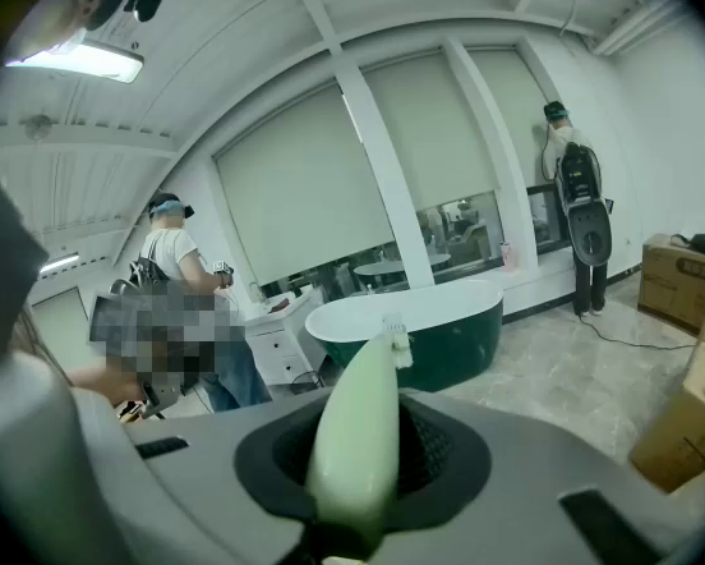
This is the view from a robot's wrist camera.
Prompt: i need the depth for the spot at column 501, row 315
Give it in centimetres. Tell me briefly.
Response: The distance between the lens and the spot at column 501, row 315 is 92.2 centimetres.

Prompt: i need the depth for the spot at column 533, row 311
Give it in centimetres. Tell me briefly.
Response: The distance between the lens and the spot at column 533, row 311 is 128.8 centimetres.

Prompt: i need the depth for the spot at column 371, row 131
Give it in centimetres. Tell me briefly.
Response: The distance between the lens and the spot at column 371, row 131 is 126.5 centimetres.

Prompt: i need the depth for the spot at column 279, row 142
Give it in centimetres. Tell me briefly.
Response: The distance between the lens and the spot at column 279, row 142 is 157.1 centimetres.

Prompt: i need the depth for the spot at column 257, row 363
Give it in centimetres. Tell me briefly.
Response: The distance between the lens and the spot at column 257, row 363 is 151.5 centimetres.

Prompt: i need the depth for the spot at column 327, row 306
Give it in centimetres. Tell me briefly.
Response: The distance between the lens and the spot at column 327, row 306 is 149.9 centimetres.

